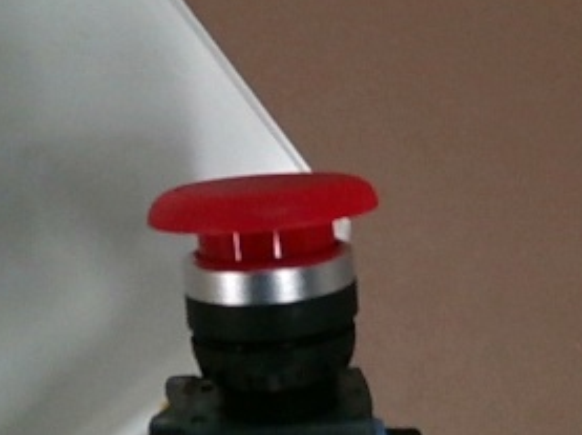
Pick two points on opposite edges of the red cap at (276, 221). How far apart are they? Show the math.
Real size: about 3.3 cm
Opposite edges: (159, 230), (356, 215)
Size in the image = sqrt((356 - 159)^2 + (230 - 215)^2) = 198 px
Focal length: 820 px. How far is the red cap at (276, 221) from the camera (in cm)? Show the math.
Distance = focal length * real size / size in the image = 820 * 3.3 / 198 = 13.7 cm
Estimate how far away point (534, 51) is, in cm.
43.6
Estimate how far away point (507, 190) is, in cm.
43.2
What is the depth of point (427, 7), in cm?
42.7
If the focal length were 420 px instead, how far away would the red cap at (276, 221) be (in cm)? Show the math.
Distance = focal length * real size / size in the image = 420 * 3.3 / 198 = 7.0 cm
